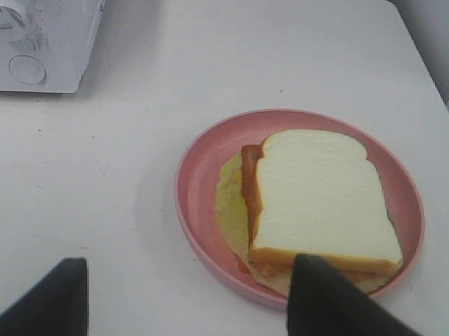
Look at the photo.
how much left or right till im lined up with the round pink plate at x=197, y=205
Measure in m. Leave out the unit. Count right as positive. 0.013
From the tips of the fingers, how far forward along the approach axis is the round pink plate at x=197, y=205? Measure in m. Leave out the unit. 0.286
